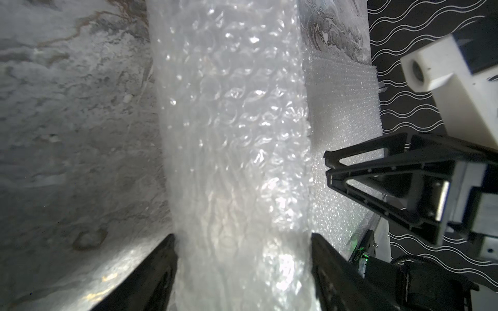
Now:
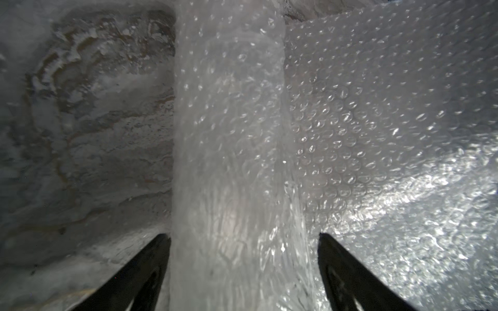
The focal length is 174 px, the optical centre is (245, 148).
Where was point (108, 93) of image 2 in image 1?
out of view
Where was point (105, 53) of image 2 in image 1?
out of view
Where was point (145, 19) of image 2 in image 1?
out of view
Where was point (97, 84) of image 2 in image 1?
out of view
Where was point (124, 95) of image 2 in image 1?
out of view
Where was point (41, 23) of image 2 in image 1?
out of view
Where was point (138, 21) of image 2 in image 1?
out of view
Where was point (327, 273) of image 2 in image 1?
on the gripper
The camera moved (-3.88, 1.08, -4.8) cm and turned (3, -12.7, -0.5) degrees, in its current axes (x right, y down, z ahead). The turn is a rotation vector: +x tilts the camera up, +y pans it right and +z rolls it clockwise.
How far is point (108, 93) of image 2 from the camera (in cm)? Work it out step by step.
Same point in image 1: out of view, so can't triangulate
Depth by eye ≈ 12.3 cm
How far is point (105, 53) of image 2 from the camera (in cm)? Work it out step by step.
Same point in image 1: out of view, so can't triangulate
Depth by eye ≈ 12.3 cm
